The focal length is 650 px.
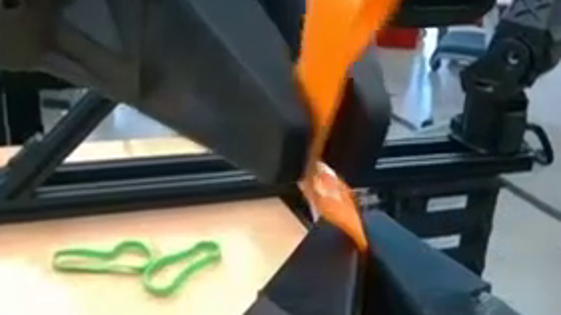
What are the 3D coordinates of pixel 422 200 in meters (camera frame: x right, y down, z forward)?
(0.136, 0.041, 0.618)

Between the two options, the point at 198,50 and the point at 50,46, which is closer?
the point at 198,50

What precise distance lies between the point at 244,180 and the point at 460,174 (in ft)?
0.71

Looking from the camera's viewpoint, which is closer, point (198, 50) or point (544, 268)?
point (198, 50)

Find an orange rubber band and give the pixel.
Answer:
(340, 74)

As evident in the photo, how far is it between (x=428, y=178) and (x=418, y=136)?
0.08 metres

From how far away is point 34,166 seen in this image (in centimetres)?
49.7

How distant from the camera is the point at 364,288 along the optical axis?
9.2 cm

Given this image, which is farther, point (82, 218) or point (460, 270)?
point (82, 218)

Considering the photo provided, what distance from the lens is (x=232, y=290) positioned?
0.43m

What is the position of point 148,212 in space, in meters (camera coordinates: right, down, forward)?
(-0.106, 0.044, 0.528)

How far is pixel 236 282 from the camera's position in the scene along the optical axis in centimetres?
43.6

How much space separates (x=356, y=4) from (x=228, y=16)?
0.02 meters

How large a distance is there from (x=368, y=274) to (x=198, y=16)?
0.138 ft

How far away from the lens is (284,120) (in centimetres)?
7.8

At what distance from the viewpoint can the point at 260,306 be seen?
0.240 feet

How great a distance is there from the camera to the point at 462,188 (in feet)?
2.06

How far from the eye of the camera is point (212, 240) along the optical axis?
1.567 ft
